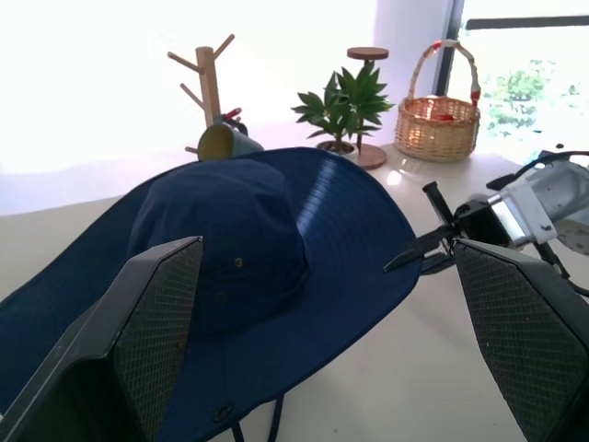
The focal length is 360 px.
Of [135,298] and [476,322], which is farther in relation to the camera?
[476,322]

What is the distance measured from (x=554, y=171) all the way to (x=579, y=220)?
2.50 inches

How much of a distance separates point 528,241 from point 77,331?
312 mm

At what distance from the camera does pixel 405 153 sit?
845 mm

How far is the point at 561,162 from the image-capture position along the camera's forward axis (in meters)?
0.32

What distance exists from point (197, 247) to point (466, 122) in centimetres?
80.8

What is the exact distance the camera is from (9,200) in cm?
73.3

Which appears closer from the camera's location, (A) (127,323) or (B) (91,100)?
(A) (127,323)

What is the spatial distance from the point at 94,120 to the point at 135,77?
0.12 metres

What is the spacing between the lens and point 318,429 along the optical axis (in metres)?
0.31

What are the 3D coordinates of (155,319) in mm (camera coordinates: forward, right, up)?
(72, -28, -20)

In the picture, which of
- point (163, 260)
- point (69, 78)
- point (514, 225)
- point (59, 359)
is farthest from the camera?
point (69, 78)

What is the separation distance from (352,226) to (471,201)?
12.1 centimetres

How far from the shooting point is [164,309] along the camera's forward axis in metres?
0.08

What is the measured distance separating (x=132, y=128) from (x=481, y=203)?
0.70 m

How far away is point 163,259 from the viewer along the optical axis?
7.8 cm

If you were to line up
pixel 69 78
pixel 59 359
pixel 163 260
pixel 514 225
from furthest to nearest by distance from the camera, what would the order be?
1. pixel 69 78
2. pixel 514 225
3. pixel 163 260
4. pixel 59 359

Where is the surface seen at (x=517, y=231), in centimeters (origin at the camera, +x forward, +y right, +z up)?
(28.4, 17.7, -0.7)

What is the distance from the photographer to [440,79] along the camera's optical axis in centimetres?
107.6

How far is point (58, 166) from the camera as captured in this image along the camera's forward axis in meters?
0.74

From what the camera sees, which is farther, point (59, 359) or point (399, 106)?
point (399, 106)

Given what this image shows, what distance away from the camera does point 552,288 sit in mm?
70

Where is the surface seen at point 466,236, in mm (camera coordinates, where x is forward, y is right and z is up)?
(311, 148, -12)
